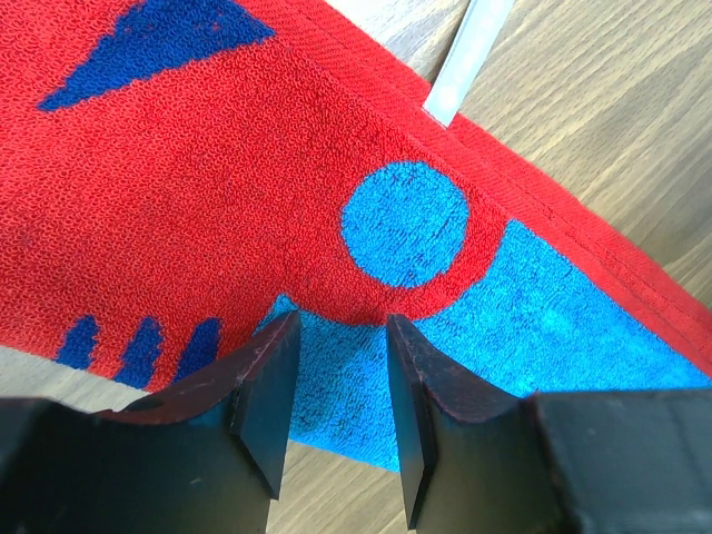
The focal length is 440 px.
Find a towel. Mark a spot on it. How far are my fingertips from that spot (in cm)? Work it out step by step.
Where the fingertips would meet: pixel (342, 320), depth: about 14.9 cm
Towel: pixel (220, 166), depth: about 13.1 cm
Ahead = object depth - fingertip depth = 13.1 - 14.9 = -1.8 cm
Right of the fingertips: about -3.6 cm
Down from the fingertips: about -4.9 cm
Total distance = sqrt(ahead^2 + right^2 + down^2) = sqrt((-1.8)^2 + (-3.6)^2 + (-4.9)^2) = 6.3 cm
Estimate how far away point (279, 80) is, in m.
0.129
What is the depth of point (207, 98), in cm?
12.5
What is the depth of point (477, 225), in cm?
16.0
